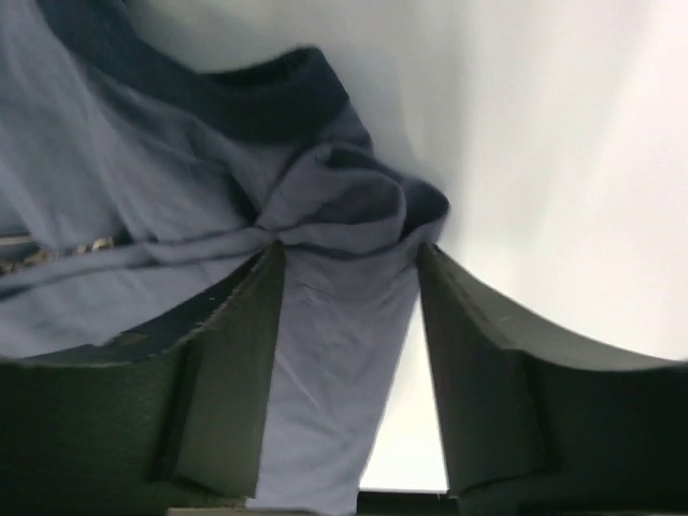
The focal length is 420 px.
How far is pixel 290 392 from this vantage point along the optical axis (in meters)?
0.203

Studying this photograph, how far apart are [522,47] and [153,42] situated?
0.130 metres

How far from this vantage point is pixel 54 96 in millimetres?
150

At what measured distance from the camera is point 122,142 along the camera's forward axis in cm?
15.1

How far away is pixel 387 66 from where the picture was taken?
14.2 cm

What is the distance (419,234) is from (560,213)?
2.13 inches

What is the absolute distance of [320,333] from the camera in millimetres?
188

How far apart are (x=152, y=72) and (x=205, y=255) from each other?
0.071 meters

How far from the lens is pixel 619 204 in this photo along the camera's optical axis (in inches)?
5.96

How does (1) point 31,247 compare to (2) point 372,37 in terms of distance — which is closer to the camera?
(2) point 372,37

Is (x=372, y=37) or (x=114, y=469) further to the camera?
(x=372, y=37)

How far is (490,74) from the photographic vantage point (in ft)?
0.457

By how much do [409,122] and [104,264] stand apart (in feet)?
0.472

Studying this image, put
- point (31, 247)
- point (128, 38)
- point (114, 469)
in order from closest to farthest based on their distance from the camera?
point (114, 469), point (128, 38), point (31, 247)

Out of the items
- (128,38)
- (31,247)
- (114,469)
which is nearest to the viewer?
(114,469)

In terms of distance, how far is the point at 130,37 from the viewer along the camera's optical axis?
0.137 m

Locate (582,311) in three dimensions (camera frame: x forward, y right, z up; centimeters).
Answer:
(17.2, 9.8, -2.3)

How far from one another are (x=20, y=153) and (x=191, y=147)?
0.223 feet

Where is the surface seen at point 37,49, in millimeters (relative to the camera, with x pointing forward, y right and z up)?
(139, -107, 70)

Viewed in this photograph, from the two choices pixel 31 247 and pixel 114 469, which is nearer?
pixel 114 469

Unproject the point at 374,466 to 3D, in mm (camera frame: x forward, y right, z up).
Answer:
(234, 15, -121)

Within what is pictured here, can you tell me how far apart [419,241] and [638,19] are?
9.8 cm

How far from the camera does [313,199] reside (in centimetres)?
15.5
